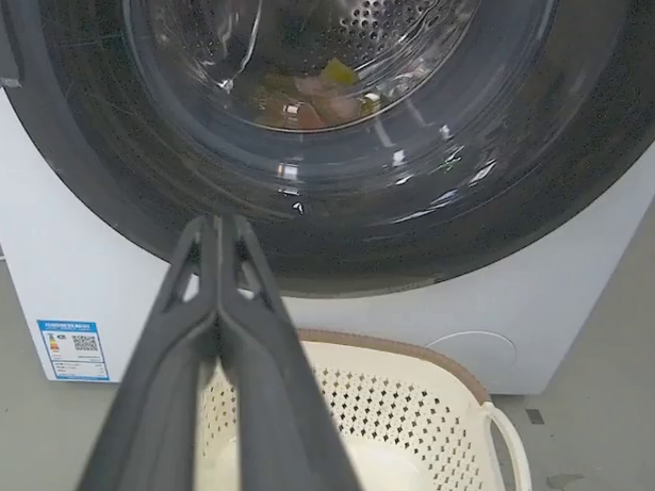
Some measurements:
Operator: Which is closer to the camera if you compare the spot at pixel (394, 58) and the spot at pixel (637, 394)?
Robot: spot at pixel (394, 58)
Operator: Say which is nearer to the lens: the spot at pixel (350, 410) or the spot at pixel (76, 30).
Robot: spot at pixel (76, 30)
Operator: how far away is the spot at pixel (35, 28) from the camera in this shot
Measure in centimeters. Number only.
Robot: 32.5
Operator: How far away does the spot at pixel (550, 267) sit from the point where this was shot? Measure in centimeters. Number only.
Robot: 55.9
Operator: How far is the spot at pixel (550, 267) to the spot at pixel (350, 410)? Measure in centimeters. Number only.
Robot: 26.0
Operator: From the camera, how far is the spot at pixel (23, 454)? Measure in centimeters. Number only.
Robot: 57.9
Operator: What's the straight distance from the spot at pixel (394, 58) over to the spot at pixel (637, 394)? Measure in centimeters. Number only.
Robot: 58.0
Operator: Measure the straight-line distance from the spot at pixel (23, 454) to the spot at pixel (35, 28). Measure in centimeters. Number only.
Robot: 50.1
